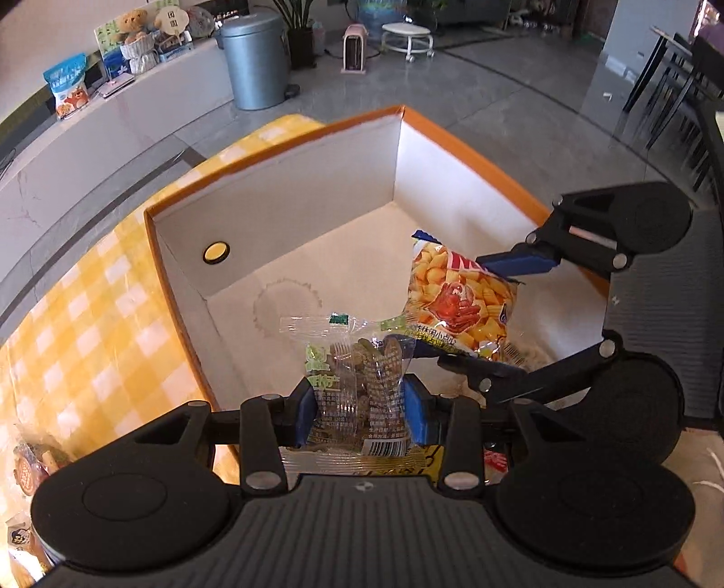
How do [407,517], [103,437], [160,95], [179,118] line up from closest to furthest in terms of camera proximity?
[407,517] < [103,437] < [160,95] < [179,118]

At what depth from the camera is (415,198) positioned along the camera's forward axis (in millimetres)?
288

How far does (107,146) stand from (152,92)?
273 millimetres

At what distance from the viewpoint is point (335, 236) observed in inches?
11.30

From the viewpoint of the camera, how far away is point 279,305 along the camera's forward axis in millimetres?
252

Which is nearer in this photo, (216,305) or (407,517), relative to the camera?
(407,517)

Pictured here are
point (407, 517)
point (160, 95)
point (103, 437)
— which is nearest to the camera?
point (407, 517)

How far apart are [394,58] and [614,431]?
1966mm

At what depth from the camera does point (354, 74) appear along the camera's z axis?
4.416 feet

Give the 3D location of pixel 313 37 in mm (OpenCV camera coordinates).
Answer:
(-246, -1308, 1276)

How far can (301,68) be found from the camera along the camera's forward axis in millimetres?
1374

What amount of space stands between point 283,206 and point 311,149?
4.9 centimetres

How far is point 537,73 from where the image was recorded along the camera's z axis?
5.139ft

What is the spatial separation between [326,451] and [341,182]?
0.695ft

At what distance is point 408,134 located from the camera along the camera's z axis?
24.4 cm

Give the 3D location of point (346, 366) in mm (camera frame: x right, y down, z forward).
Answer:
(-7, 26, 133)

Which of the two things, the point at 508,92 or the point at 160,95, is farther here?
the point at 508,92

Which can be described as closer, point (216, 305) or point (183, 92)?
point (216, 305)

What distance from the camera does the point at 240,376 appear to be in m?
0.22

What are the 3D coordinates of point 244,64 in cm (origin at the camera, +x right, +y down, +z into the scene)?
(-45.3, -90.4, 99.1)

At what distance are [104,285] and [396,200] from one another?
0.981ft

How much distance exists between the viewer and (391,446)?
12.5cm

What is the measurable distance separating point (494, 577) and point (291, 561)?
0.03m
